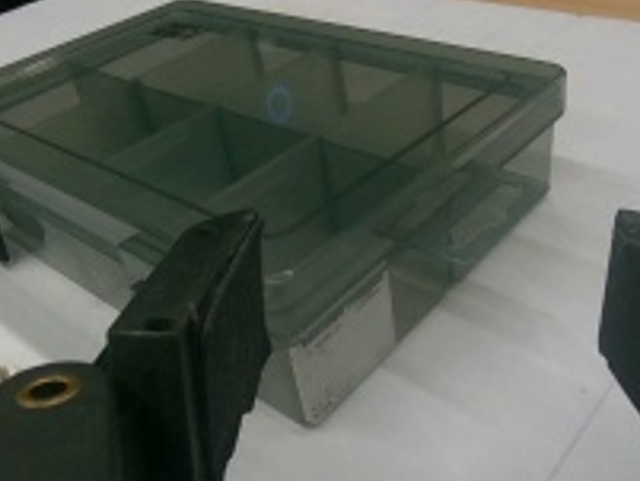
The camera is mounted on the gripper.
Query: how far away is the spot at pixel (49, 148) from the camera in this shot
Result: about 21.6 centimetres
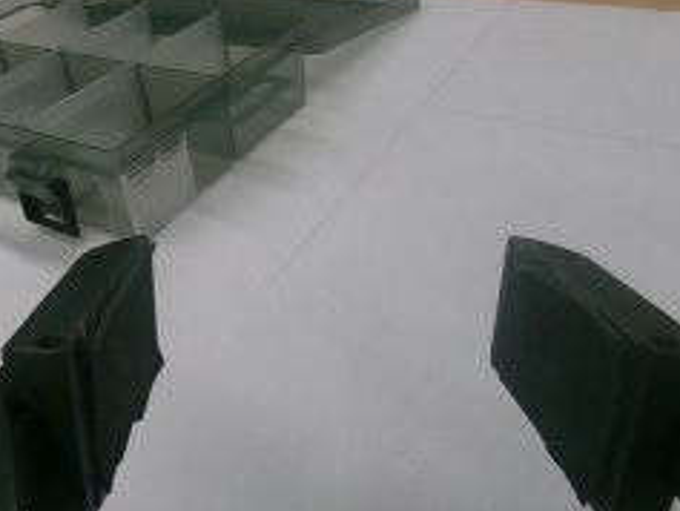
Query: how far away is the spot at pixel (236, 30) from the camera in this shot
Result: about 30.4 centimetres
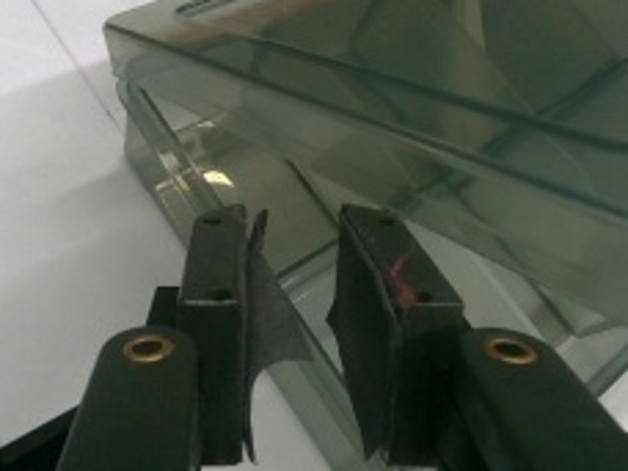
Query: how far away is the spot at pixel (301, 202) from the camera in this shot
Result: about 19.1 centimetres
